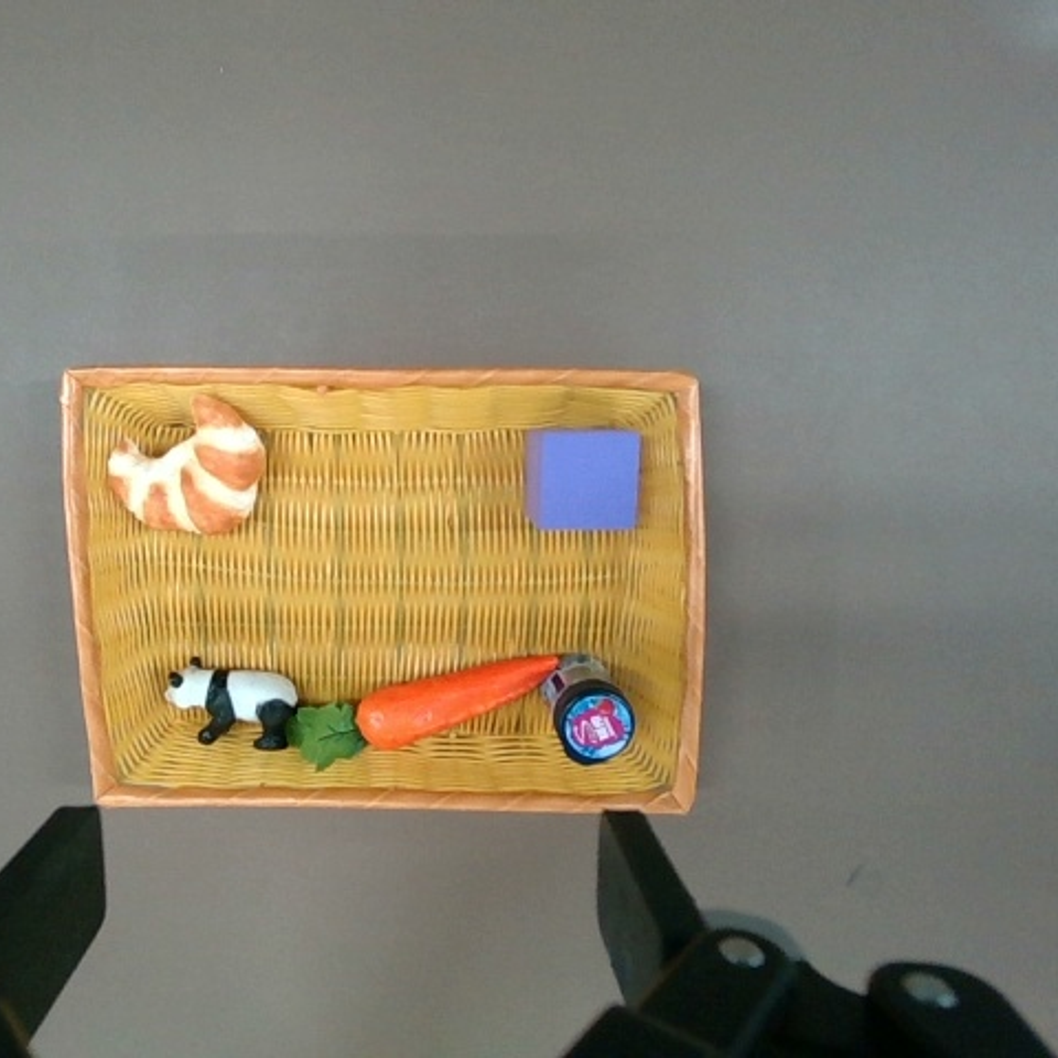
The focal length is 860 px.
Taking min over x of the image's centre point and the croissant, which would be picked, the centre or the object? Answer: the object
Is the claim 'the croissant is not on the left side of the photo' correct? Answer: no
